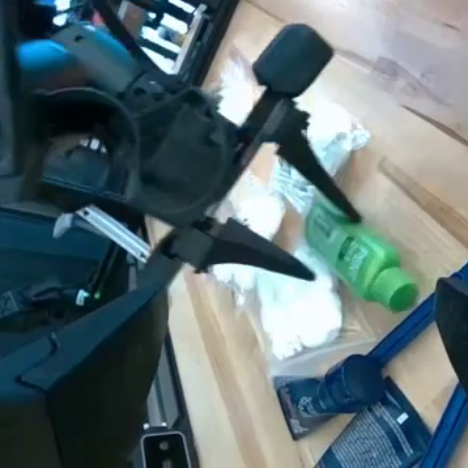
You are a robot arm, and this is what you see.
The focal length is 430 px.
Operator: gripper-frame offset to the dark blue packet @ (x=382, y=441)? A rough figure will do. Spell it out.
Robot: five centimetres right, fourteen centimetres down, eight centimetres forward
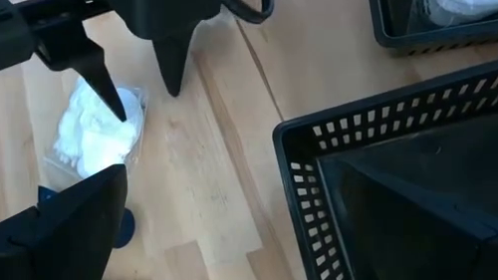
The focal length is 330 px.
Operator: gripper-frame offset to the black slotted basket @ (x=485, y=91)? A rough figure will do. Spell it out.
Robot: twelve centimetres right, two centimetres up, six centimetres forward
